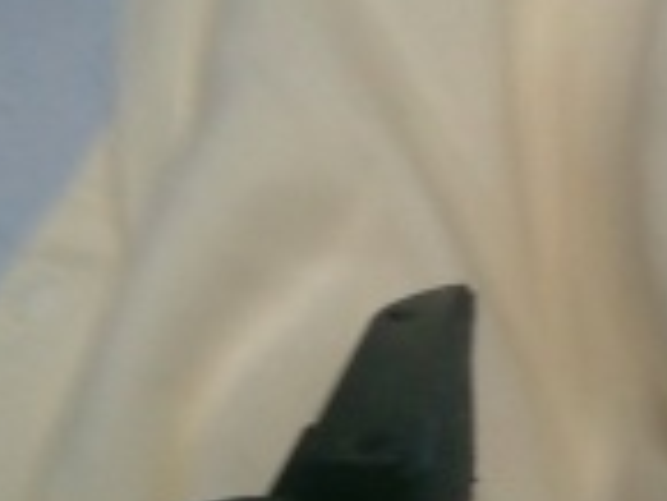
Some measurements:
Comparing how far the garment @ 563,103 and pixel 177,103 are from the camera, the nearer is the garment @ 563,103.
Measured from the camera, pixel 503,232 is 167 millimeters away.
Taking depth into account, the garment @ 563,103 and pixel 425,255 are 36 millimeters apart.
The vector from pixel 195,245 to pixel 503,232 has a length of 51 millimeters.
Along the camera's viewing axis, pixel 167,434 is 164 millimeters out.
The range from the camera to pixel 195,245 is 176 millimeters.
